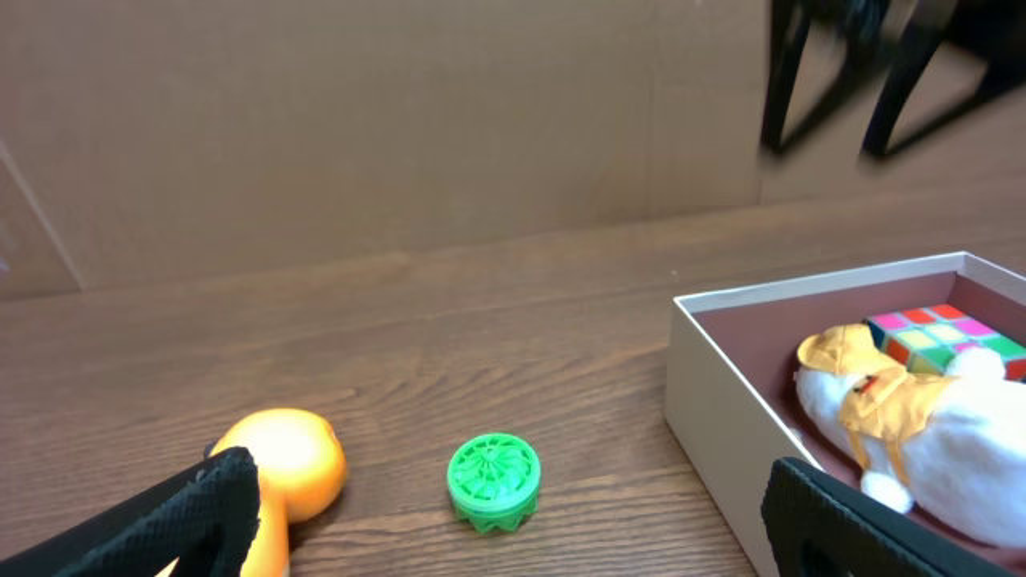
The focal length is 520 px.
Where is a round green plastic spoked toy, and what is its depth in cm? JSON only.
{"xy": [492, 465], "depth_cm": 28.8}
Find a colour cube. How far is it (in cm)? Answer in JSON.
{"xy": [920, 335], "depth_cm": 30.1}
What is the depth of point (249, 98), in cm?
51.3
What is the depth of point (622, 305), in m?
0.466
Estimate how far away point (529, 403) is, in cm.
36.6
